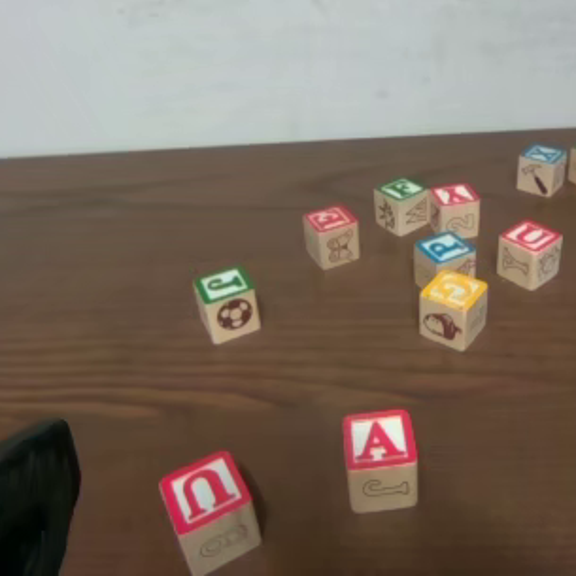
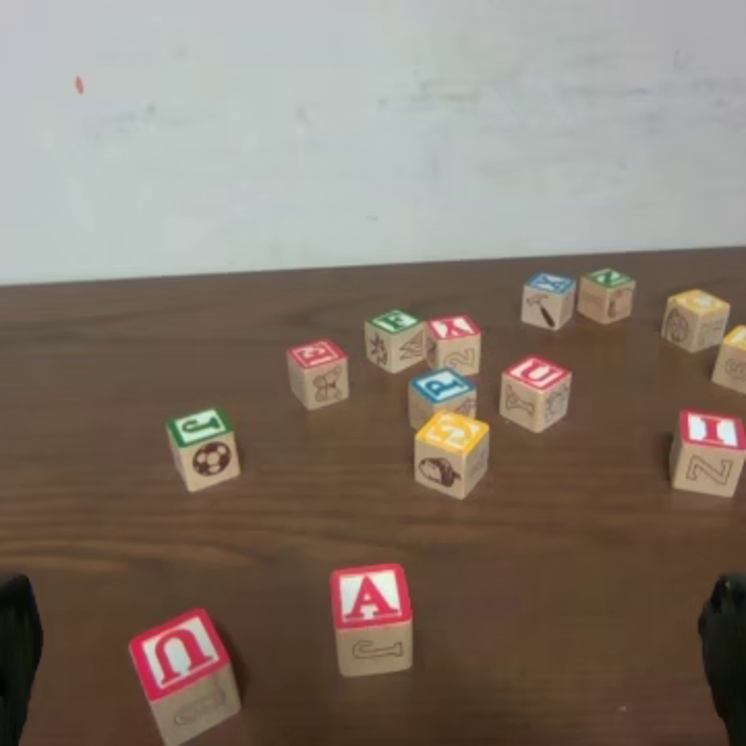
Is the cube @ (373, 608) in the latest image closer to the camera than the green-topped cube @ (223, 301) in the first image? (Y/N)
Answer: Y
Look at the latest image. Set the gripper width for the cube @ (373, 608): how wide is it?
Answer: 0.030 metres
